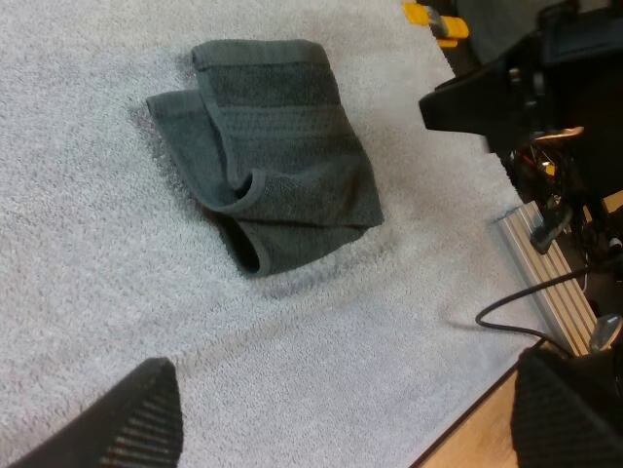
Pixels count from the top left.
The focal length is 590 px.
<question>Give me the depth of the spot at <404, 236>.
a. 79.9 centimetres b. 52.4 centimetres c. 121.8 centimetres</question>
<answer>b</answer>
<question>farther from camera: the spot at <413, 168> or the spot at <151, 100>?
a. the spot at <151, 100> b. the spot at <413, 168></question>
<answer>b</answer>
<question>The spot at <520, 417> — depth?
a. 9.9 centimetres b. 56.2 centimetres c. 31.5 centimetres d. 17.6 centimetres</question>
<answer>a</answer>
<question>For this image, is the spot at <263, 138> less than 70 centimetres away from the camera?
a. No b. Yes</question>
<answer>b</answer>
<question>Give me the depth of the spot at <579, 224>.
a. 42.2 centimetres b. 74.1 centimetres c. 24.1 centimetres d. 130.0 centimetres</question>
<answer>d</answer>
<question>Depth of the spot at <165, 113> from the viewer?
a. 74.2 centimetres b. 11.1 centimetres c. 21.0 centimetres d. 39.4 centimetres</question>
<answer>d</answer>
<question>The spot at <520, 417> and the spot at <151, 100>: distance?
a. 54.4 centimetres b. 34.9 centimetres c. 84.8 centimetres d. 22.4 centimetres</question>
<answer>b</answer>
